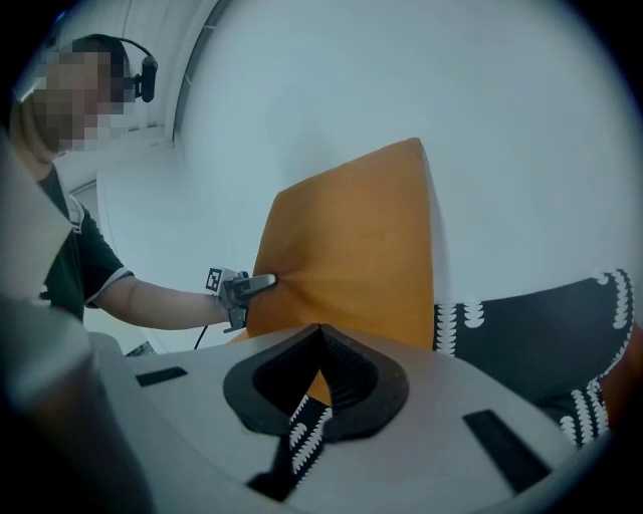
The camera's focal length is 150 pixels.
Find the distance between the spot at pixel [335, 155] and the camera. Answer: ~13.4 inches.
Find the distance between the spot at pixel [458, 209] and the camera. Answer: ~9.2 inches.
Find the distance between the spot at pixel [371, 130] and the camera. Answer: ~10.5 inches.
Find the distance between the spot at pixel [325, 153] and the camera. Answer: ~13.9 inches.
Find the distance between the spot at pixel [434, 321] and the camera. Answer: ~11.4 inches.
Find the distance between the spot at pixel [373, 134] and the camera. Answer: ~10.6 inches.
